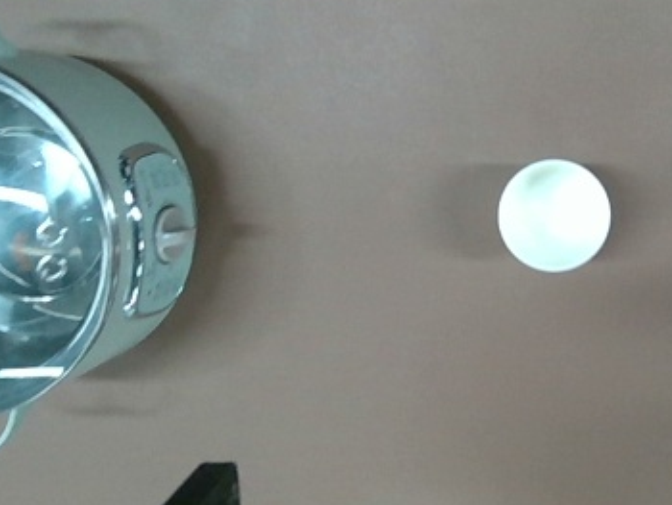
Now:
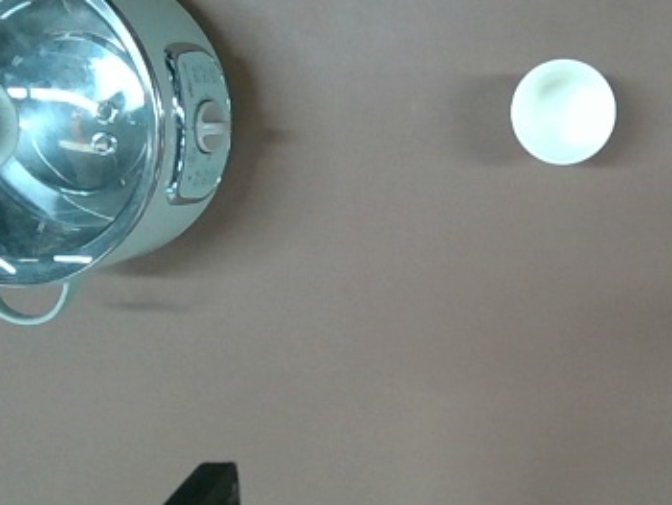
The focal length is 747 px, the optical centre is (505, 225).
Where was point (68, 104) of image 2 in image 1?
[16, 204]
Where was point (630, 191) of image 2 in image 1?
[624, 284]
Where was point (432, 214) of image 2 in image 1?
[414, 311]
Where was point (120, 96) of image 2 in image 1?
[72, 194]
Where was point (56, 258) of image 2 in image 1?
[5, 374]
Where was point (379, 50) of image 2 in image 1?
[354, 140]
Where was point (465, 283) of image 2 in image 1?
[450, 382]
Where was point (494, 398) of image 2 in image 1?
[483, 502]
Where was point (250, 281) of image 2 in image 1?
[219, 383]
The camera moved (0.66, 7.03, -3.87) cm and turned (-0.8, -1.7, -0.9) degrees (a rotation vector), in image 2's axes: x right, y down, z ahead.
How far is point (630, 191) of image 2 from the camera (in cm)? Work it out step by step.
Same point in image 1: (624, 284)
Lens distortion: small
Corrected for the turn = (624, 284) rotated by (0.8, 1.7, 0.9) degrees = (646, 276)
Disparity in y = 276 - 191 = 85 px
Pixels from centre = 276 - 225 = 51 px
Depth = (focal length · move down - pixels from centre · move ahead) / disparity = (747 · 7.03 - 51 · (-3.87)) / 85 = (5251.41 - (-197.37)) / 85 = 5448.78 / 85 = 64.1 cm
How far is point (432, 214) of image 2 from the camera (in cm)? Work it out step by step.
Same point in image 1: (414, 311)
Lens distortion: small
Corrected for the turn = (414, 311) rotated by (0.8, 1.7, 0.9) degrees = (435, 299)
Disparity in y = 299 - 214 = 85 px
Pixels from centre = 299 - 225 = 74 px
Depth = (focal length · move down - pixels from centre · move ahead) / disparity = (747 · 7.03 - 74 · (-3.87)) / 85 = (5251.41 - (-286.38)) / 85 = 5537.79 / 85 = 65.2 cm
